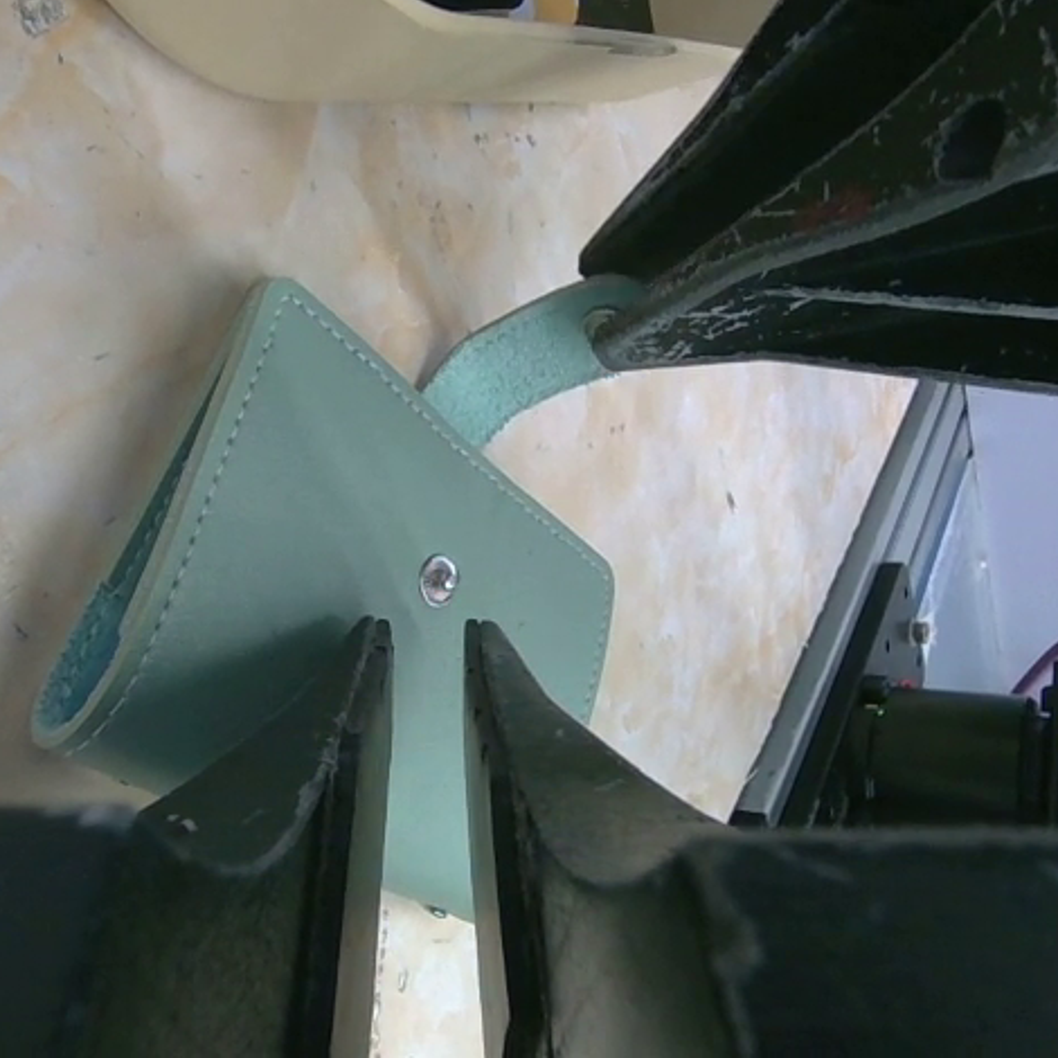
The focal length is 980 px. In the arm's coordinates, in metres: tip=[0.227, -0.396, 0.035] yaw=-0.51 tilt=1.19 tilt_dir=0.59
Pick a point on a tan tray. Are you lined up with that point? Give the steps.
Tan tray: pixel (291, 39)
Going straight down, the gripper lands at: (310, 641)
Error right in the picture ≈ -0.031 m
Error up in the picture ≈ 0.084 m
Picture right, in the arm's axes = (cos(yaw), sin(yaw)) = (cos(-0.51), sin(-0.51)) = (0.873, -0.488)
Picture up, in the arm's axes = (-sin(yaw), cos(yaw)) = (0.488, 0.873)
Move = error right × picture right + error up × picture up = -0.031 × (0.873, -0.488) + 0.084 × (0.488, 0.873) = (0.014, 0.088) m
New position = tip + move = (0.227, -0.396) + (0.014, 0.088) = (0.241, -0.308) m
Distance to move = √(0.014² + 0.088²) = 0.089 m
Lined up (within 0.02 m)? 0.089 ≥ 0.02, so no
